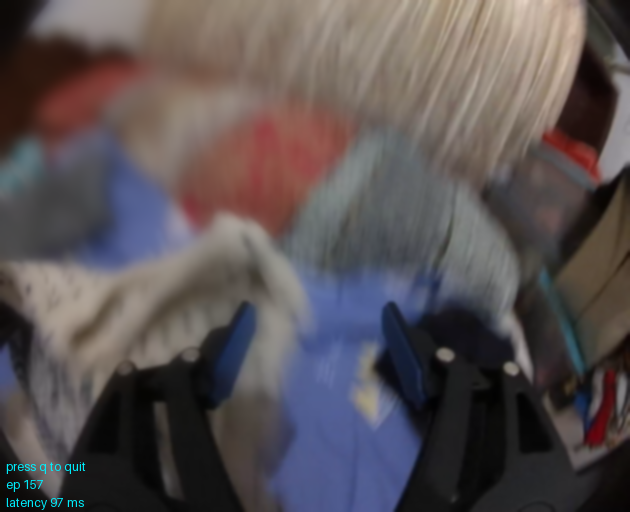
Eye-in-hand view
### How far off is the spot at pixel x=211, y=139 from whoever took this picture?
48.3 cm

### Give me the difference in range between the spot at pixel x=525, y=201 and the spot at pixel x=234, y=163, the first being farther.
29.3 cm

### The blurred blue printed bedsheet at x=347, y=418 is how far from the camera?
30.8 cm

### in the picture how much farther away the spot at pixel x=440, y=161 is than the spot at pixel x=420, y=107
15.3 cm

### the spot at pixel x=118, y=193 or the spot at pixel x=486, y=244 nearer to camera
the spot at pixel x=118, y=193

